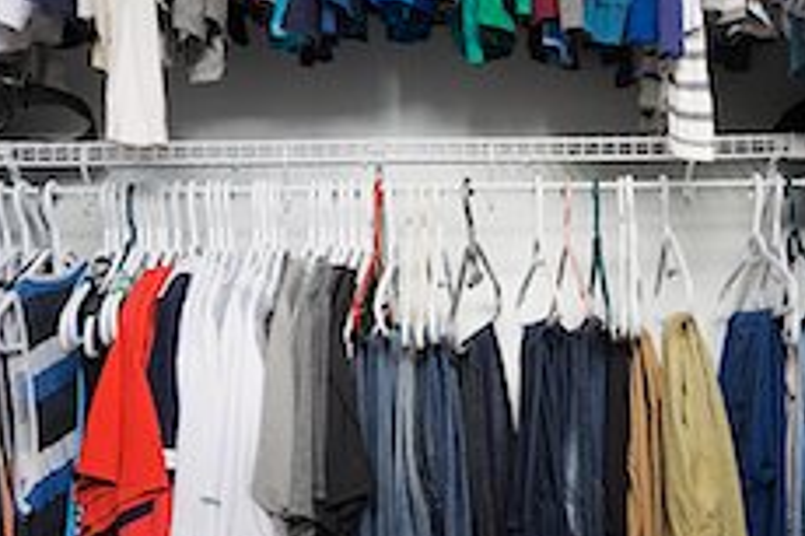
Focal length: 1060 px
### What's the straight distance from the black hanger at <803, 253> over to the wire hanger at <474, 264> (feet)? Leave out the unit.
1.5

